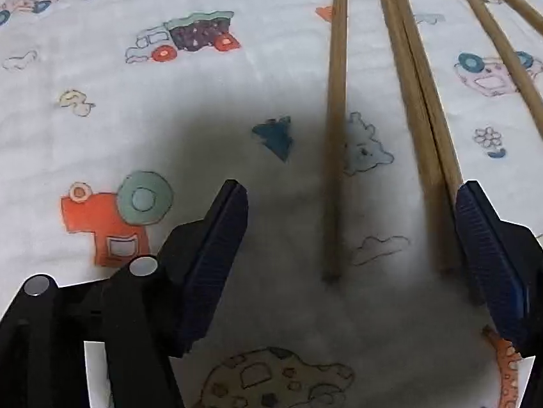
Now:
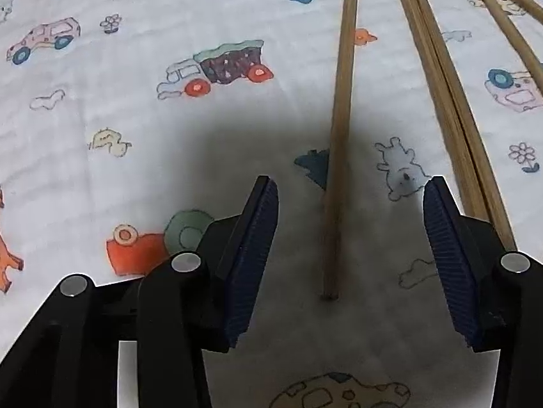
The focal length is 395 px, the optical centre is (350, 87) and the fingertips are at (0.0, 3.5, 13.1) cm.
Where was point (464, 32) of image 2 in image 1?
[436, 16]
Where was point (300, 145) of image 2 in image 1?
[261, 114]
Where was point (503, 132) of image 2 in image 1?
[469, 115]
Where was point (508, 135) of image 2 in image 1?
[475, 119]
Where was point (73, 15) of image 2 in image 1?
out of view
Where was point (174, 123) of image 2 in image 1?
[138, 86]
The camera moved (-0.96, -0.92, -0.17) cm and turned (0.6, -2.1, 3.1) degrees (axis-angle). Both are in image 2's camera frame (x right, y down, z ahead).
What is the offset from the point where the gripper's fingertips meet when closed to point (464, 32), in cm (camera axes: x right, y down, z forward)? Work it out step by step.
Same point in image 1: (436, 16)
Lens distortion: small
Corrected for the turn = (436, 16) rotated by (-0.6, 2.1, -3.1) degrees = (447, 15)
Parallax in x = 447 - 464 = -17 px
Pixels from centre = 447 - 350 = 97 px
Depth = (focal length * move right - pixels from centre * move ahead) / parallax = (395 * (-0.96) - 97 * (-0.17)) / (-17) = (-379.2 - (-16.49)) / (-17) = -362.71 / (-17) = 21.3 cm
Right of the camera ≈ 6.3 cm
Down from the camera ≈ -3.0 cm
Offset = (right, down, depth) - fingertips = (6.3, -3.0, 21.3) - (0.0, 3.5, 13.1) = (6.3, -6.5, 8.2) cm
Would the fingertips close on that exact spot? no
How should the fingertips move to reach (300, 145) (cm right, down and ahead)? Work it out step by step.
Same point in image 1: (261, 114)
Lens distortion: small
Corrected for the turn = (261, 114) rotated by (-0.6, 2.1, -3.1) degrees = (278, 122)
Parallax in y = 122 - 145 = -23 px
Pixels from centre = 122 - 87 = 35 px
Depth = (focal length * move down - pixels from centre * move ahead) / parallax = (395 * (-0.92) - 35 * (-0.17)) / (-23) = (-363.4 - (-5.95)) / (-23) = -357.45 / (-23) = 15.5 cm
Right of the camera = (x - centre x) * depth / focal length = (300 - 350) * 15.5 / 395 = -2.0 cm
Down from the camera = (y - centre y) * depth / focal length = (145 - 87) * 15.5 / 395 = 2.3 cm
Offset = (right, down, depth) - fingertips = (-2.0, 2.3, 15.5) - (0.0, 3.5, 13.1) = (-2.0, -1.2, 2.4) cm
Would the fingertips close on that exact spot? no
